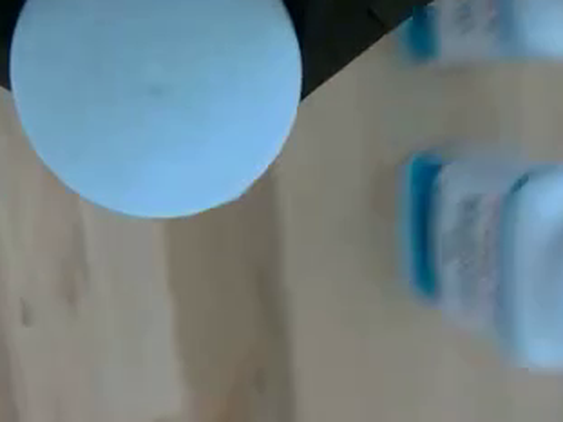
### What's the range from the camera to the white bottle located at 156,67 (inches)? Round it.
3 inches

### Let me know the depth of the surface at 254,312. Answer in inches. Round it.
14 inches

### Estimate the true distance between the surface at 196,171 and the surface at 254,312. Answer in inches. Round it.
11 inches

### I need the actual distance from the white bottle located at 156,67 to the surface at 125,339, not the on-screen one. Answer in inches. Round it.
12 inches

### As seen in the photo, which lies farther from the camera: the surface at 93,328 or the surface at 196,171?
the surface at 93,328

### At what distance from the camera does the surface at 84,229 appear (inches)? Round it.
13 inches

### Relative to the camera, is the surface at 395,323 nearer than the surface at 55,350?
no

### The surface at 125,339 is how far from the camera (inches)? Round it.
14 inches

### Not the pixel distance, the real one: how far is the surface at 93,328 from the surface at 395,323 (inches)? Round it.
8 inches

